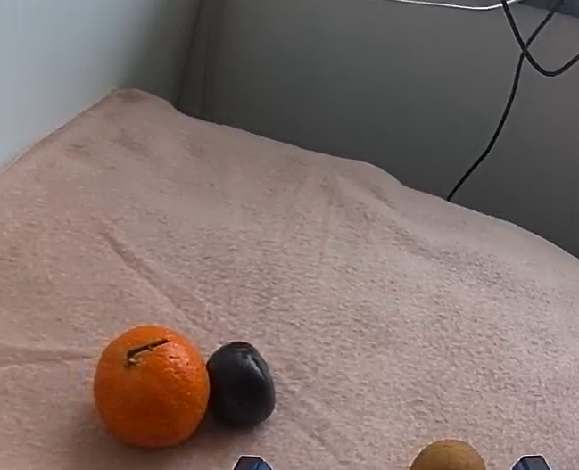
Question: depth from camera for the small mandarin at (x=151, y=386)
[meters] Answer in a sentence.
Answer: The range from the camera to the small mandarin at (x=151, y=386) is 0.147 meters.

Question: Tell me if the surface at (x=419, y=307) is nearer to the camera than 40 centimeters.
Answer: yes

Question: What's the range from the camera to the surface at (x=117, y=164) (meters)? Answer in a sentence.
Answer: The surface at (x=117, y=164) lies at roughly 0.273 meters from the camera.

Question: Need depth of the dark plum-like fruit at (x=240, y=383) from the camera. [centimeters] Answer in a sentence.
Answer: Measured from the camera, the dark plum-like fruit at (x=240, y=383) is 16.6 centimeters away.

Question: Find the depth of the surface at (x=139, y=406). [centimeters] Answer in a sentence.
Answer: The distance from the camera to the surface at (x=139, y=406) is 14.6 centimeters.

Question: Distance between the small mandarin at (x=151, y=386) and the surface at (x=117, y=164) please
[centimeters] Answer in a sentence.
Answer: Measured point to point, the small mandarin at (x=151, y=386) and the surface at (x=117, y=164) are 15.6 centimeters apart.

